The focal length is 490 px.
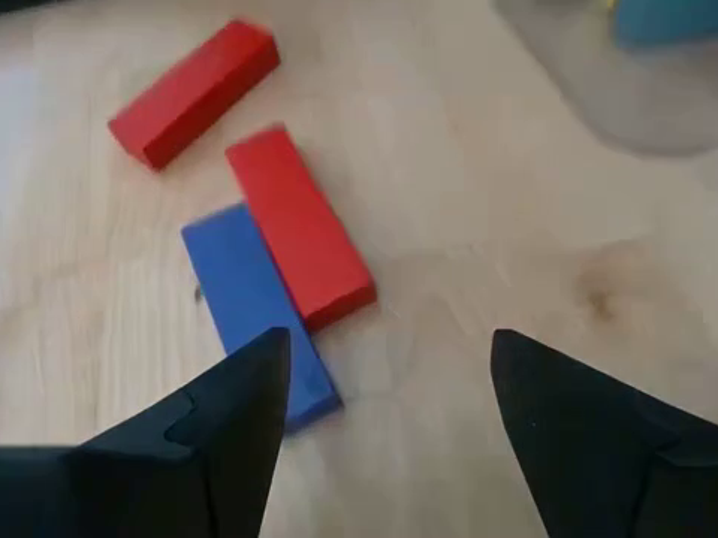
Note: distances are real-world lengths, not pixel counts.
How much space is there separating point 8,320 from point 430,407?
0.150m

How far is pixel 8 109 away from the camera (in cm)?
22.0

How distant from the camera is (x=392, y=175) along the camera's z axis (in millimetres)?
182

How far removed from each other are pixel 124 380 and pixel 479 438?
0.112 metres

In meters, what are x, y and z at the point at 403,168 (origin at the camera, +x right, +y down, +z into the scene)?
(0.016, -0.038, 0.183)

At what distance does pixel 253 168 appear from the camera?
0.172 meters

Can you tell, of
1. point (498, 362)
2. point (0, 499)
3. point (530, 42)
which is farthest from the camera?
point (530, 42)

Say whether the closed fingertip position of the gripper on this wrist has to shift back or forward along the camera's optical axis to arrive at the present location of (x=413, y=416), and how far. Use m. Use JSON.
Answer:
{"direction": "forward", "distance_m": 0.032}

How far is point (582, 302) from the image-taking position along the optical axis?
0.153 meters

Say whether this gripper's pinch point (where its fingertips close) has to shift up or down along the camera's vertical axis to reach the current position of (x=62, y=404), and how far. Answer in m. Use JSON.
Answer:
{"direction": "down", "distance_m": 0.024}

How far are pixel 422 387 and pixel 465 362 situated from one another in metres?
0.015

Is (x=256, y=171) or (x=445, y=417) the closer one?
(x=445, y=417)

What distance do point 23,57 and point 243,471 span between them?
0.856ft

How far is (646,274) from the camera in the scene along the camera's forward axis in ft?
0.509

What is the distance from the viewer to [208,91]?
7.62 inches

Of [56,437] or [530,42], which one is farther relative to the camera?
[530,42]

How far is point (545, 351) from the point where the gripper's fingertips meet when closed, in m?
0.033

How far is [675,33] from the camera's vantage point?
0.196 meters

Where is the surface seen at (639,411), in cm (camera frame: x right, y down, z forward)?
(3.9, 2.0, 6.8)

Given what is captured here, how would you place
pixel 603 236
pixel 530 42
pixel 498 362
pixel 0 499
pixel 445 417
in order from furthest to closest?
1. pixel 530 42
2. pixel 603 236
3. pixel 445 417
4. pixel 498 362
5. pixel 0 499

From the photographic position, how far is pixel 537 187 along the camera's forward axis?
0.570 ft

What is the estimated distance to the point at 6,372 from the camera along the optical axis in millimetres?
160

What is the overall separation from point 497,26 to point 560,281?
0.125m

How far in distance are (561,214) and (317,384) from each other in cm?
10.1

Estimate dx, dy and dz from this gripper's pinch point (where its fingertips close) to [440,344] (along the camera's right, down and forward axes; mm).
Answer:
(18, 3, 41)

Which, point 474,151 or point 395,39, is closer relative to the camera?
point 474,151

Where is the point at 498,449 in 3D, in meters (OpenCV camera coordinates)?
(0.039, 0.050, 0.136)
